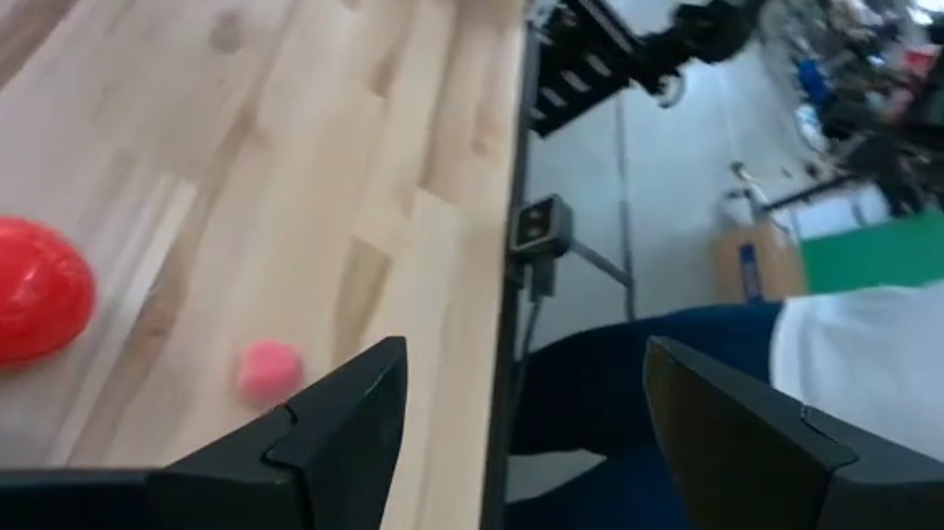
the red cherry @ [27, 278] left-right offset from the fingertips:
Left by 18.9 cm
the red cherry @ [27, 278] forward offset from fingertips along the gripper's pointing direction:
9.4 cm
